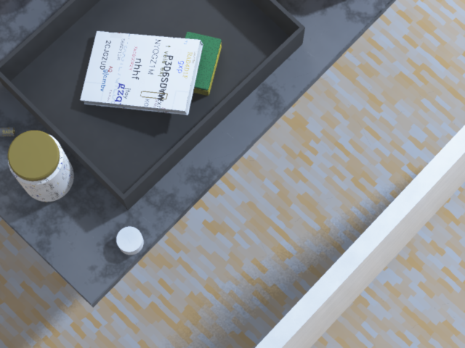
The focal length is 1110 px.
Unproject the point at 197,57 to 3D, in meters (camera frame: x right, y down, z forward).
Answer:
(-0.057, -0.187, 1.784)

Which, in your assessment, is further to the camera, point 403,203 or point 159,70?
point 159,70

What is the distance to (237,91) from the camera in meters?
1.747

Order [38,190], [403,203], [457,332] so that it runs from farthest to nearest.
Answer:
[457,332]
[38,190]
[403,203]

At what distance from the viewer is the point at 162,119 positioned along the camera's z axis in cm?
181.2

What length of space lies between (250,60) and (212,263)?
725mm

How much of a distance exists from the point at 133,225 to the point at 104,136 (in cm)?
15.4

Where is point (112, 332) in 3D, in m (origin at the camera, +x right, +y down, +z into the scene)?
(-0.259, 0.344, 2.410)

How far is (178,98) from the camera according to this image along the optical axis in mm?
1758

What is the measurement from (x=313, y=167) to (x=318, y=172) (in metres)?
0.016

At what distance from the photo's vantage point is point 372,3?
186.3cm

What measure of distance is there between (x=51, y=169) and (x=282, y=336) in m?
0.614

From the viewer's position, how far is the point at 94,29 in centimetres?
185.1

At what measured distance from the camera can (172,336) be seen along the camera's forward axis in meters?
2.407

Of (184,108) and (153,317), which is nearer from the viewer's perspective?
(184,108)

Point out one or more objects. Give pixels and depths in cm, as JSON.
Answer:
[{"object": "cap", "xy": [130, 241], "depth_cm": 173.7}, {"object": "jar", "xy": [41, 165], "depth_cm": 165.0}]

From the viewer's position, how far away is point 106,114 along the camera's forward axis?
1.814 metres

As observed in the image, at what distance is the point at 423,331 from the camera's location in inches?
94.80
